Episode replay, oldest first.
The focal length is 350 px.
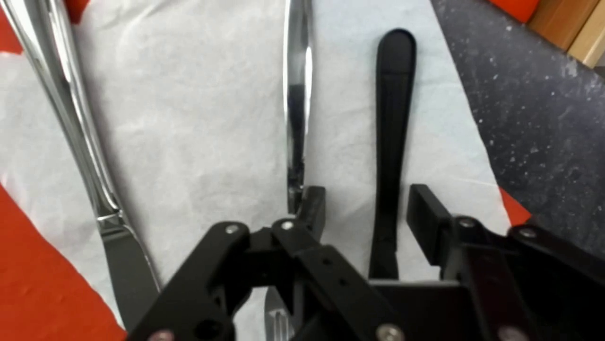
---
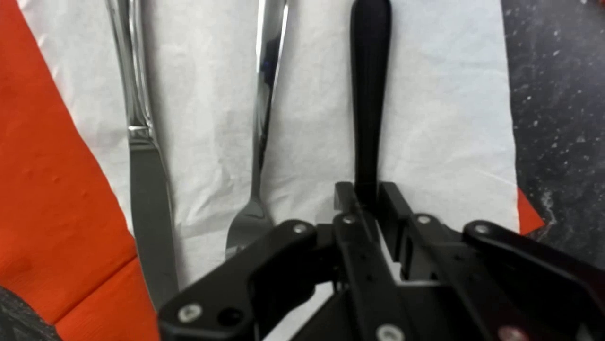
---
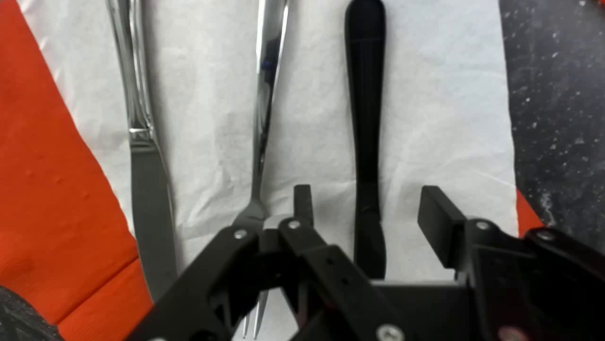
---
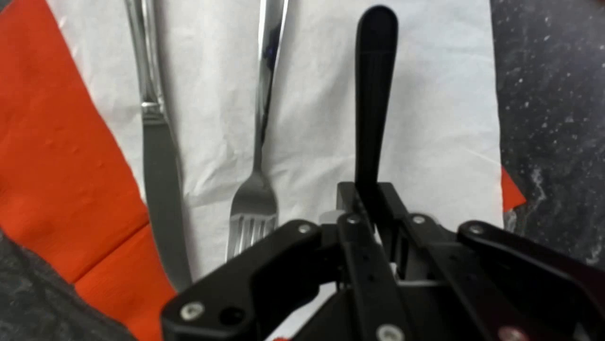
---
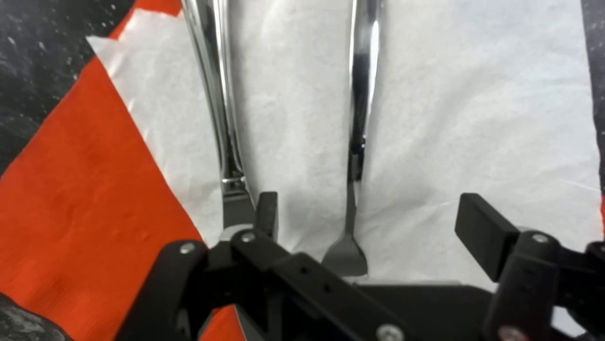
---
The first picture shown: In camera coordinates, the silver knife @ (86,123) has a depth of 14.2 cm.
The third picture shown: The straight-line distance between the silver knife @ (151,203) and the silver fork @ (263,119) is 7.2 cm.
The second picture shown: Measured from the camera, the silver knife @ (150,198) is 17.2 cm away.
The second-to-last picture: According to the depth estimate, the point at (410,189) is 18.8 cm from the camera.
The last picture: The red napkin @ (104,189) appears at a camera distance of 16.5 cm.
